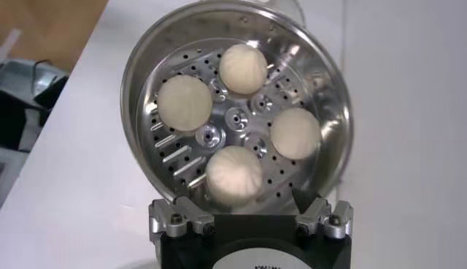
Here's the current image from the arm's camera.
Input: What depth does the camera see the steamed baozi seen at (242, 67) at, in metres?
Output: 0.344 metres.
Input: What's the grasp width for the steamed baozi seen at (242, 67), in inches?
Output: 2.8 inches.
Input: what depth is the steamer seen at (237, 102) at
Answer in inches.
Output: 14.6 inches.
